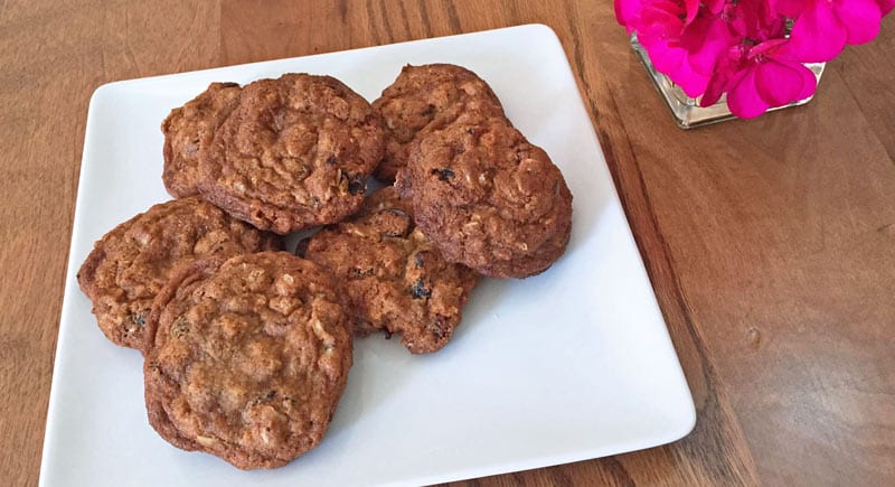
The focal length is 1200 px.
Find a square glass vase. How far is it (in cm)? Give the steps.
Location: (691, 105)
Edge pixels: (656, 87), (808, 101)
Span in the image = √((808 - 656)² + (101 - 87)²) = 153 px
Actual span ≈ 8.0 cm
Distance from the camera = focal length × actual span / span in the image = 1200 × 8.0 / 153 = 62.7 cm
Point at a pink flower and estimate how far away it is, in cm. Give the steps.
Location: (760, 78)
Edge pixels: (706, 89), (810, 69)
Span in the image = √((810 - 706)² + (89 - 69)²) = 106 px
Actual span ≈ 5.0 cm
Distance from the camera = focal length × actual span / span in the image = 1200 × 5.0 / 106 = 56.6 cm
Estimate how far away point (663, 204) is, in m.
0.604
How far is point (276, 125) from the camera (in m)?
0.560
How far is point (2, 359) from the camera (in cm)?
57.1
